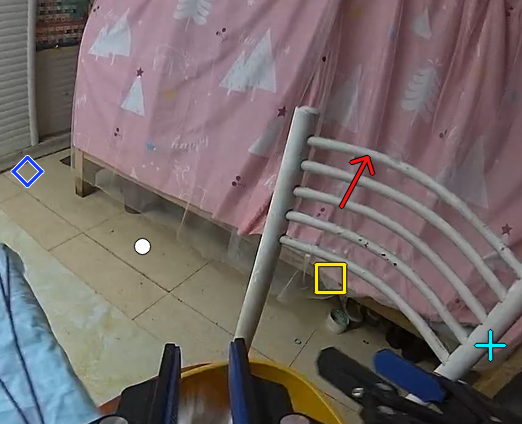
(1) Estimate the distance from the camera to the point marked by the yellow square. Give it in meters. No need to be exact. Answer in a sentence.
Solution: I'd estimate 1.1 metres.
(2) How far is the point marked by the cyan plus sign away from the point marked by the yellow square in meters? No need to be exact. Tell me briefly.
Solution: Just about 0.8 metres.
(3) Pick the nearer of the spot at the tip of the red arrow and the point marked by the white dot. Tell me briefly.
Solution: the spot at the tip of the red arrow
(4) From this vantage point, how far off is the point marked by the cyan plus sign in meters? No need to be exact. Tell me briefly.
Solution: About 0.4 metres.
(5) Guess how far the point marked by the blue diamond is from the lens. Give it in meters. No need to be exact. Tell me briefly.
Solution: Estimated at 1.8 metres.
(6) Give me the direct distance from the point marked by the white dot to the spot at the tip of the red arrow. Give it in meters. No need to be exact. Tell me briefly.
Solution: Approximately 1.2 metres.
